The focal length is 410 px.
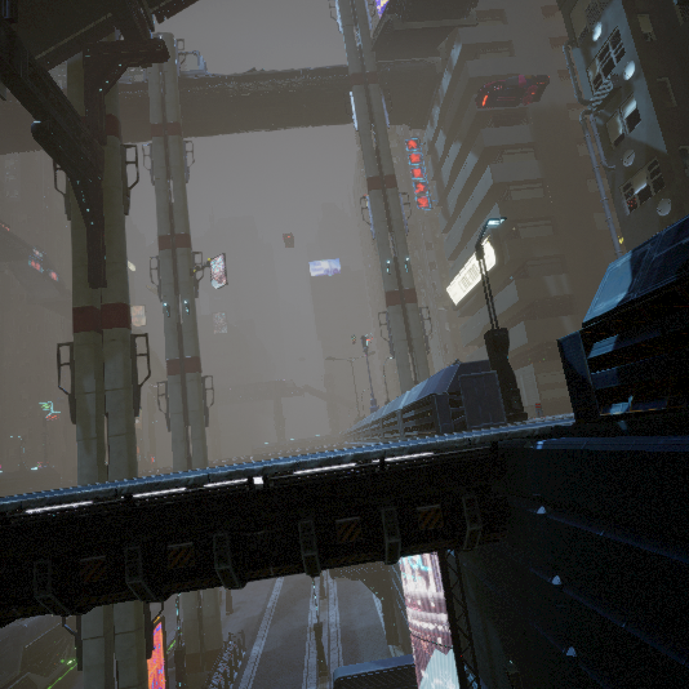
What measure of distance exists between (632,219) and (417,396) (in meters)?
12.2

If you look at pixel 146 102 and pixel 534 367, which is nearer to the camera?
pixel 534 367

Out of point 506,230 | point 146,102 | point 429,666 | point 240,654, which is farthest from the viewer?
point 146,102

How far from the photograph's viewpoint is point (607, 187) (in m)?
32.0

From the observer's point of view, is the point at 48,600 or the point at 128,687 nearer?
the point at 48,600

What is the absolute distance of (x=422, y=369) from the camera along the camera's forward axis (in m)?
28.3

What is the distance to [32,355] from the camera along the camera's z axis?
232 ft

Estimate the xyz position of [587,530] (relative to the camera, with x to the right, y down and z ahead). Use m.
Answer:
(2.85, 2.20, 4.71)

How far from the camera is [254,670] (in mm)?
22857

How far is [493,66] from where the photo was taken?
33338mm

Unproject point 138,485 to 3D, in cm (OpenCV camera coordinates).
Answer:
(-283, 197, 557)

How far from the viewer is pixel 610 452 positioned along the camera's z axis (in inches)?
166

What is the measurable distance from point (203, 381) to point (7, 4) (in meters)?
19.3

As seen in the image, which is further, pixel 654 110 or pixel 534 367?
pixel 534 367

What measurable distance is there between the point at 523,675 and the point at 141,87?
139 ft

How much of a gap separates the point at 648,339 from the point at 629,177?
57.9 ft

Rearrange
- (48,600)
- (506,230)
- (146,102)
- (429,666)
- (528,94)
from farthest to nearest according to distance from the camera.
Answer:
(146,102) > (506,230) > (528,94) > (429,666) > (48,600)

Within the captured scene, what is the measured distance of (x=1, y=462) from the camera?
60.1 meters

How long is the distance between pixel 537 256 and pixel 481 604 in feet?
86.8

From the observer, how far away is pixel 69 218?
1845 cm

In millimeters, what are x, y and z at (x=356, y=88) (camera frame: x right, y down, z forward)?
(975, -19693, 33352)

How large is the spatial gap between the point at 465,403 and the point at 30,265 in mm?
60676

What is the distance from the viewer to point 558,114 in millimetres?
32579
